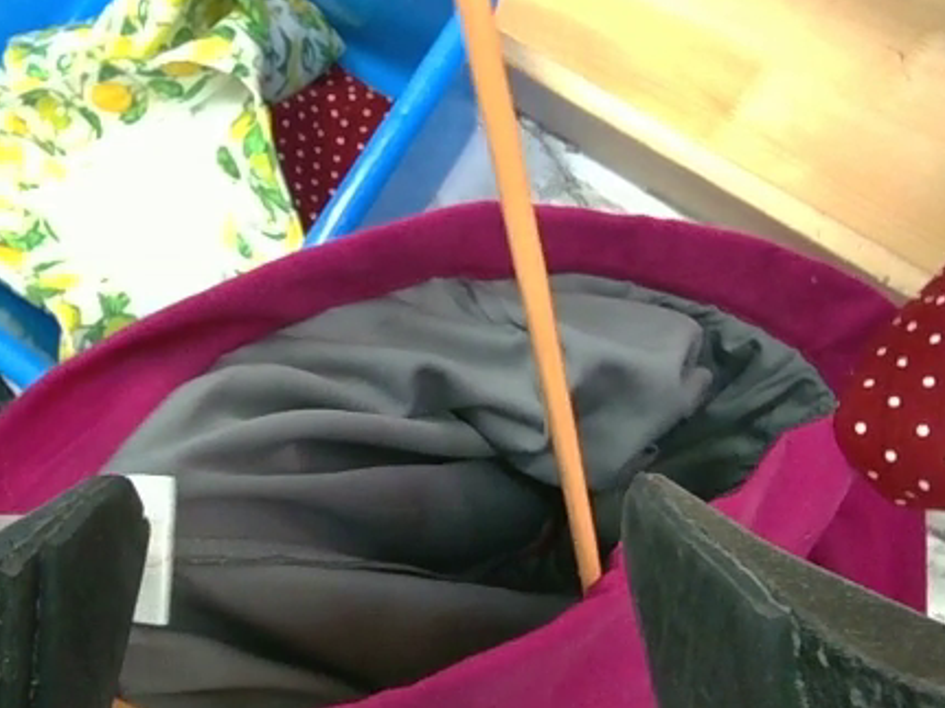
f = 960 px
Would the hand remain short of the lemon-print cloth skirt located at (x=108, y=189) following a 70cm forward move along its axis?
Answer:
no
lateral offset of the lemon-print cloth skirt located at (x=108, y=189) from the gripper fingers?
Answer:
My estimate is 6.3in to the left.
